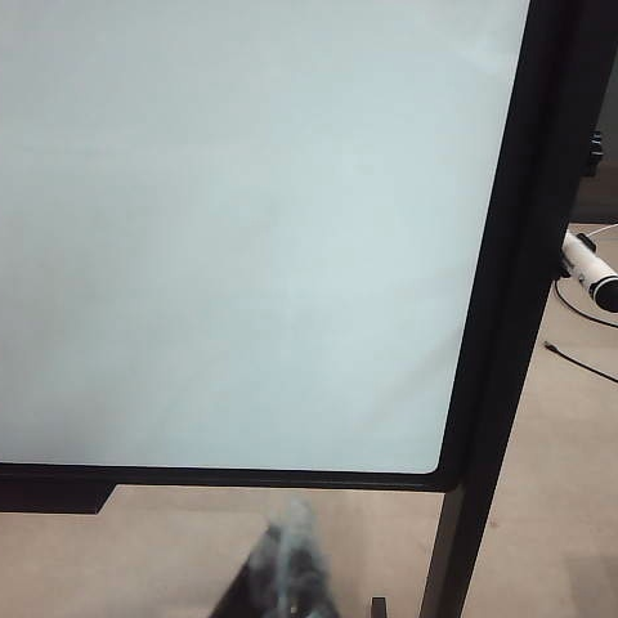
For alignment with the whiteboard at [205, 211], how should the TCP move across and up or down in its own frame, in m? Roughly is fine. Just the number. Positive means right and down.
-0.06, 0.03

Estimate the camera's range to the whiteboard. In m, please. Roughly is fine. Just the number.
0.29

